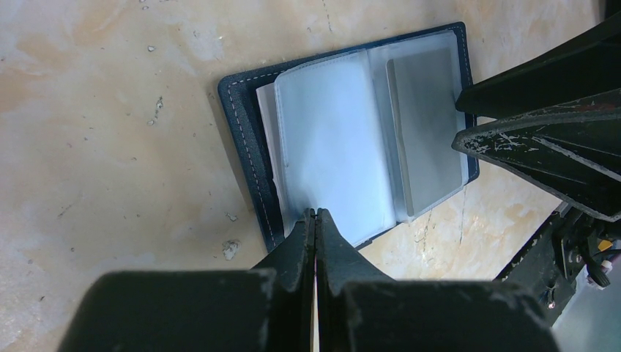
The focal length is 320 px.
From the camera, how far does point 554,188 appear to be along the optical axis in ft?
0.511

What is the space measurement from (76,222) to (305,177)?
8.8 cm

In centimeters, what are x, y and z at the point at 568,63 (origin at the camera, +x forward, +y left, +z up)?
(15.3, -12.4, 5.5)

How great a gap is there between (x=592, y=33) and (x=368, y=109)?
0.110 meters

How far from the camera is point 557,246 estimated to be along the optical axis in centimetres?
30.7

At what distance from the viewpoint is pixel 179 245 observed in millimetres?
127

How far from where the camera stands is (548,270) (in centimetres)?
31.1

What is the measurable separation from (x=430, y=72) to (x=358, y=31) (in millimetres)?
50

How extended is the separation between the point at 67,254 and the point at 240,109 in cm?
8.0

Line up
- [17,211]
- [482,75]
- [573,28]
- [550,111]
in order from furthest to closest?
1. [573,28]
2. [482,75]
3. [550,111]
4. [17,211]

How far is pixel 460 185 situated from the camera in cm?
20.6

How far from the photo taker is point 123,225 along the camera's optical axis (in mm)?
116

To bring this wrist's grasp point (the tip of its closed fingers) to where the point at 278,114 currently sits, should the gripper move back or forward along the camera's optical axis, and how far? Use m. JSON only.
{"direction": "back", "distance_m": 0.018}

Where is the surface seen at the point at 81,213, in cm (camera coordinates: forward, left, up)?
(10.9, 8.1, -1.3)

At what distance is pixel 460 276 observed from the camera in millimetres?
237

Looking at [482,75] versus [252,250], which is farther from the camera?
[482,75]

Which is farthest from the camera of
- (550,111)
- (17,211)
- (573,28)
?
(573,28)

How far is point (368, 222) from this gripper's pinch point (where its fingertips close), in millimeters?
37

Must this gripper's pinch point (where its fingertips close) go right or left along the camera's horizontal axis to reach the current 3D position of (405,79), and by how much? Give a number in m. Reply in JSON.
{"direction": "right", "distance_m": 0.048}

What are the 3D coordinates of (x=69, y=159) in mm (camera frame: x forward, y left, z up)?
(105, 82, 6)

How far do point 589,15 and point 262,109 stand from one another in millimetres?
330

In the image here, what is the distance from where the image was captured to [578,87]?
15.9cm

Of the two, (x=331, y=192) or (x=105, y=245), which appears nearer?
(x=105, y=245)

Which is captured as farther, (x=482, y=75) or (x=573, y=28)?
(x=573, y=28)

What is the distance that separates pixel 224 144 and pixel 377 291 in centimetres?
11.1

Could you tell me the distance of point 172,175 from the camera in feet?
0.401

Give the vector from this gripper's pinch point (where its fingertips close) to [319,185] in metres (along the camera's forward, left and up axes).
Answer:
(0.001, -0.002, 0.015)
